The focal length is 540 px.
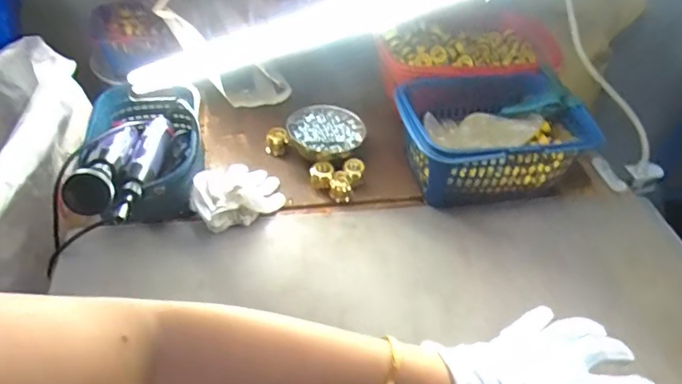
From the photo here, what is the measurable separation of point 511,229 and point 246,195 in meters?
0.331

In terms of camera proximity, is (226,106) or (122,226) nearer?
(122,226)

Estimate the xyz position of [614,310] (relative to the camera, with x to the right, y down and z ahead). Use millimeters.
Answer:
(299, 129, 588)

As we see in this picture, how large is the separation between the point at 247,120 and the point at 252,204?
0.827ft

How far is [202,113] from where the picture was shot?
83.3 centimetres

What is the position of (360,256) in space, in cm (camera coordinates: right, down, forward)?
(2.4, 7.8, 64.8)

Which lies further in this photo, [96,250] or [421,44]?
[421,44]

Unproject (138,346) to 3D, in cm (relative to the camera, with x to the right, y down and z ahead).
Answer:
(-11.6, 8.8, 30.7)

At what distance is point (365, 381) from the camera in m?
0.347

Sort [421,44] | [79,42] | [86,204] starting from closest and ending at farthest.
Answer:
[86,204] < [421,44] < [79,42]

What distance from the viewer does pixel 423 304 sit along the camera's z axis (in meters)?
0.599

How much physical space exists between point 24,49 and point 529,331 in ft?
2.377

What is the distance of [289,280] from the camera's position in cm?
61.6

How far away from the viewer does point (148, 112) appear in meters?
0.780

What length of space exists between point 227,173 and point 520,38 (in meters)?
0.539

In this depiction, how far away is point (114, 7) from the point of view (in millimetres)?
828

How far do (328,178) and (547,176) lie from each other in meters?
0.286

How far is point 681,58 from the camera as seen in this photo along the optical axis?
46.24 inches

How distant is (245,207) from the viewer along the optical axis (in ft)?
2.165

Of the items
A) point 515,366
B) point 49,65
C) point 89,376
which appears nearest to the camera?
point 89,376

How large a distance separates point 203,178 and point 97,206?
15.0 centimetres

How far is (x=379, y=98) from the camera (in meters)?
0.854
